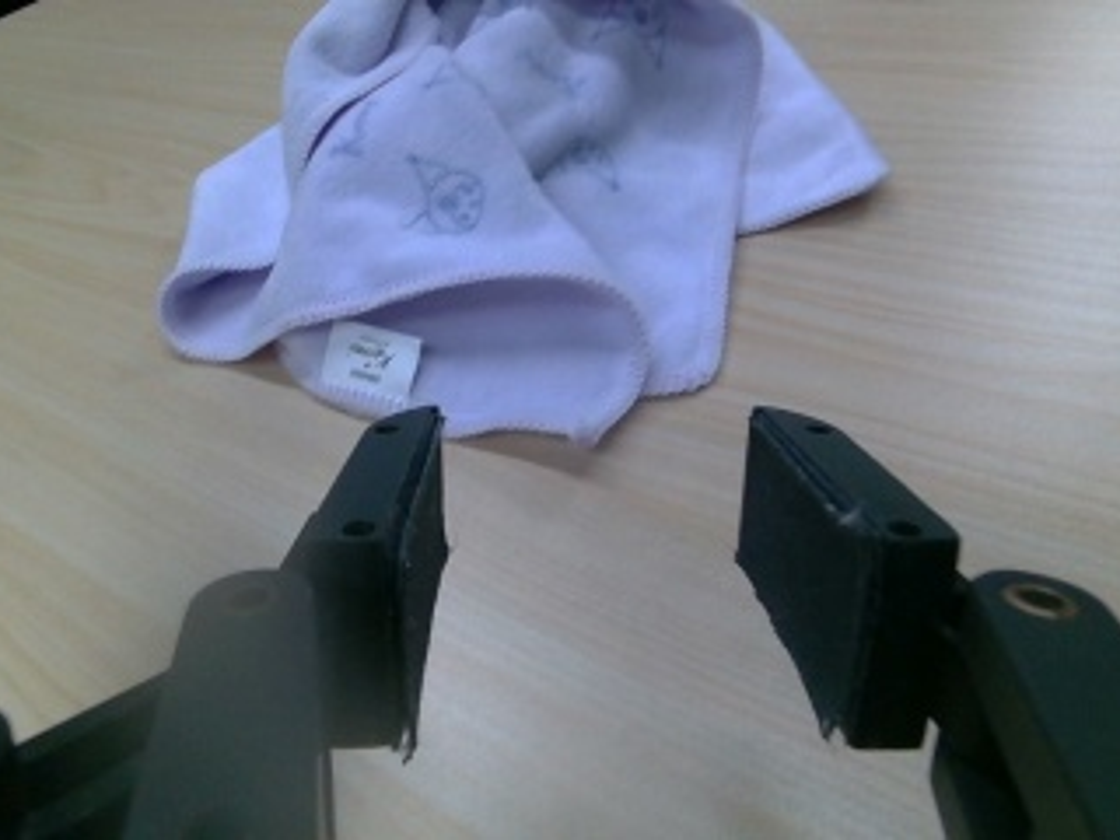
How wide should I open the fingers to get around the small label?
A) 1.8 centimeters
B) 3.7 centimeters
A)
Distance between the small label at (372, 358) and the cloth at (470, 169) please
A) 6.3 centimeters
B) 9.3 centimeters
A)
